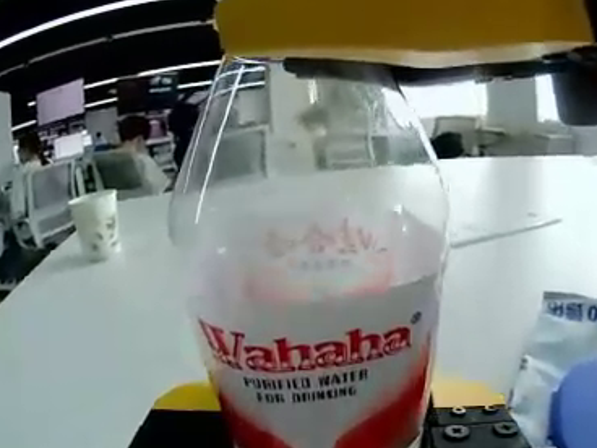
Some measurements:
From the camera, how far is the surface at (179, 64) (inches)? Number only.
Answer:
175
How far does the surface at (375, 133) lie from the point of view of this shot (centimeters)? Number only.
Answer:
6
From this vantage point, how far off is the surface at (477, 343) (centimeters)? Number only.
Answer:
19
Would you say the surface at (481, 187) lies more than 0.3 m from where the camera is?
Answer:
Yep.
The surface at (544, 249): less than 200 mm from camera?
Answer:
Nope.
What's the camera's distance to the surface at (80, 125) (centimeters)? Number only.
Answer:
267
